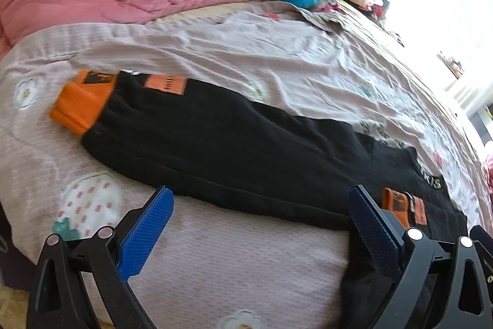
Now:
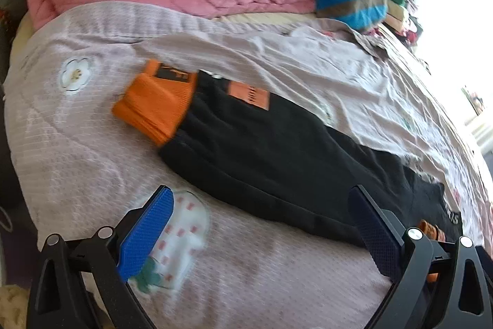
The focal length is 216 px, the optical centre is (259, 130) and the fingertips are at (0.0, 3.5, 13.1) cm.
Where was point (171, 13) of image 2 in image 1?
[102, 26]
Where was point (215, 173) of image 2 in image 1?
[123, 155]
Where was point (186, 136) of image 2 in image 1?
[101, 127]
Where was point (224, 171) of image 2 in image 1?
[132, 152]
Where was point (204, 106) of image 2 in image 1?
[120, 100]
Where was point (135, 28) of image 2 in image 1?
[71, 46]
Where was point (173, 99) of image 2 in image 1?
[94, 98]
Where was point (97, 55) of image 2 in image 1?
[40, 75]
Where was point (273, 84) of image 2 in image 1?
[194, 70]
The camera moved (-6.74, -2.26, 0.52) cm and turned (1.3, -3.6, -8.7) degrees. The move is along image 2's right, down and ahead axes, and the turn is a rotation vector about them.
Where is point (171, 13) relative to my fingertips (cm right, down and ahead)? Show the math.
In image 1: (102, 26)
Lens distortion: too large to triangulate
Estimated depth ≈ 21.5 cm
Right of the camera ≈ -10.4 cm
Down from the camera ≈ -13.9 cm
From the fingertips = (right, down, depth) − fingertips = (-10.4, -13.9, 21.5) − (0.0, 3.5, 13.1) = (-10.4, -17.4, 8.4) cm
Between the fingers? no
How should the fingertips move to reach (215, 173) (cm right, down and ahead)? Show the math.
In image 1: (123, 155)
Lens distortion: too large to triangulate
Estimated depth ≈ 14.3 cm
Right of the camera ≈ -3.0 cm
Down from the camera ≈ 3.0 cm
From the fingertips = (right, down, depth) − fingertips = (-3.0, 3.0, 14.3) − (0.0, 3.5, 13.1) = (-3.0, -0.5, 1.2) cm
Between the fingers? maybe
